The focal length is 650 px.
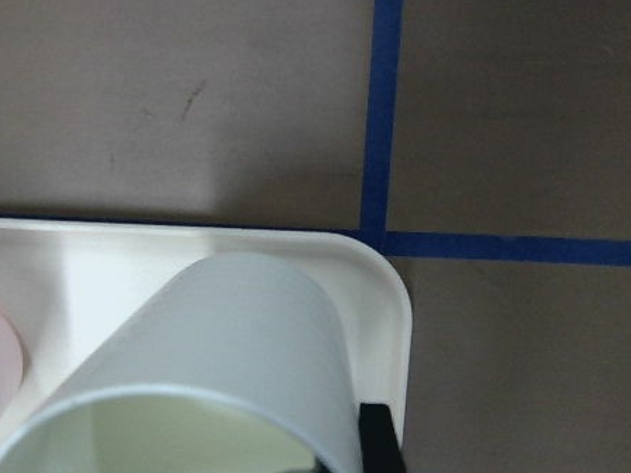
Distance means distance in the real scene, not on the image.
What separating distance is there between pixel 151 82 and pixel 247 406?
0.156 metres

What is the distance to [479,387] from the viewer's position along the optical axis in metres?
0.266

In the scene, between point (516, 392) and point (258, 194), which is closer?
point (258, 194)

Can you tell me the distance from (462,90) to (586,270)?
0.280ft

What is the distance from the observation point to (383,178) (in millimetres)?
245

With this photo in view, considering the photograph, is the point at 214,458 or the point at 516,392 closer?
the point at 214,458

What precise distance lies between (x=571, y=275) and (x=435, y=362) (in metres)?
0.062

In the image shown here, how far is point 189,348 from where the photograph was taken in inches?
5.03

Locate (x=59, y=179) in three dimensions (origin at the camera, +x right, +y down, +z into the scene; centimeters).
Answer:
(-9.6, -2.2, 24.5)

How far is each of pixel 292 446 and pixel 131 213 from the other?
114 mm

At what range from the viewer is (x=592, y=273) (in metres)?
0.254

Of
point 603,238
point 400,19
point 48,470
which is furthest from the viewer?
point 603,238

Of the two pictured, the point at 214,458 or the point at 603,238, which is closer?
the point at 214,458

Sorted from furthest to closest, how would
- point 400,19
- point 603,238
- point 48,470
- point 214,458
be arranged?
point 603,238 → point 400,19 → point 214,458 → point 48,470

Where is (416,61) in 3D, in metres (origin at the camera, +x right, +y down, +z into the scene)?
(0.036, -0.063, 0.234)

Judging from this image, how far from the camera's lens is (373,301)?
253 mm

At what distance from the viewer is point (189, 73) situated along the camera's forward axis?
235 mm

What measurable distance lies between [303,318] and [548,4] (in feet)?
0.485

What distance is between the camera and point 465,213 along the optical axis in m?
0.248

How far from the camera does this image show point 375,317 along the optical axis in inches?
10.04

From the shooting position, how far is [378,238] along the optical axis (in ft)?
0.823

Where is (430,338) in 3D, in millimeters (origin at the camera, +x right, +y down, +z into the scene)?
(45, 40, 261)

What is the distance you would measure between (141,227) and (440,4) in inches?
5.34
